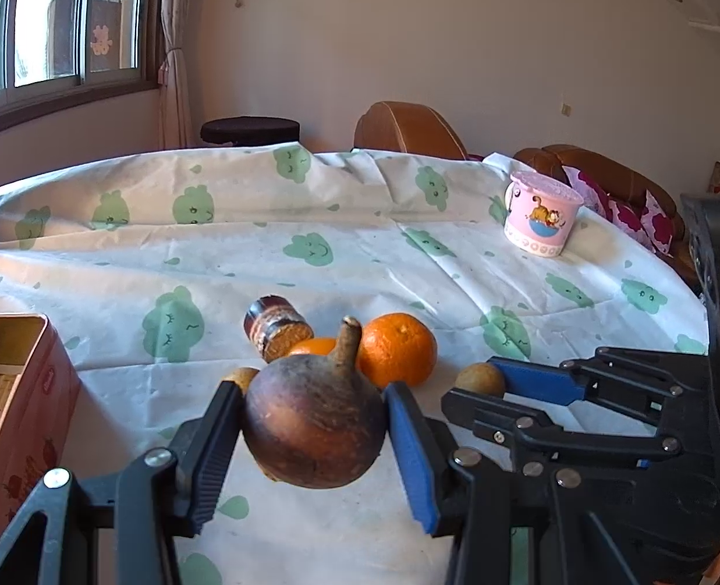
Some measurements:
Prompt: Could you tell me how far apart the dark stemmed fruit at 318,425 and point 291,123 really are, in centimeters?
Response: The distance from the dark stemmed fruit at 318,425 to point 291,123 is 214.0 cm.

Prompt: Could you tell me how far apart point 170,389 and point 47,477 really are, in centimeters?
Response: The distance from point 170,389 to point 47,477 is 12.3 cm.

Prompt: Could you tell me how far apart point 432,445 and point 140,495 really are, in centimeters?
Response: The distance from point 432,445 to point 140,495 is 7.0 cm.

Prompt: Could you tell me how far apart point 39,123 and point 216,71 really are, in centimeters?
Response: The distance from point 39,123 to point 216,71 is 145.5 cm.

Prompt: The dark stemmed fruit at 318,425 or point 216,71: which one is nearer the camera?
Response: In this photo, of the dark stemmed fruit at 318,425 and point 216,71, the one closer to the camera is the dark stemmed fruit at 318,425.

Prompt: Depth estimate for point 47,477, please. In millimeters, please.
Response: Seen from the camera, point 47,477 lies at a depth of 50 mm.

